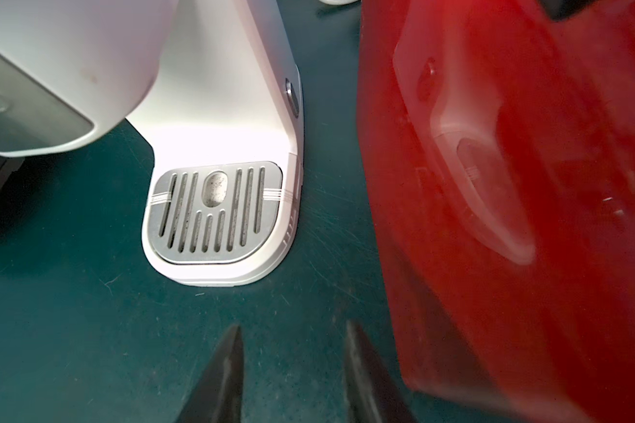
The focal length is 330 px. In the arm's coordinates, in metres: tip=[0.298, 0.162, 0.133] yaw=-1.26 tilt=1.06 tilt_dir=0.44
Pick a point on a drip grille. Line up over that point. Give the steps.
Drip grille: pixel (213, 214)
Spot straight below the gripper: (329, 382)
Error right in the picture ≈ -0.075 m
Error up in the picture ≈ 0.097 m
Picture right, in the arm's axes = (cos(yaw), sin(yaw)) = (cos(-1.26), sin(-1.26)) = (0.306, -0.952)
Picture up, in the arm's axes = (-sin(yaw), cos(yaw)) = (0.952, 0.306)
Move = error right × picture right + error up × picture up = -0.075 × (0.306, -0.952) + 0.097 × (0.952, 0.306) = (0.069, 0.101) m
Goal = tip + move = (0.298, 0.162) + (0.069, 0.101) = (0.367, 0.263) m
Length of the move = √(0.069² + 0.101²) = 0.122 m
Lined up before the move (within 0.02 m)? 0.122 ≥ 0.02, so no
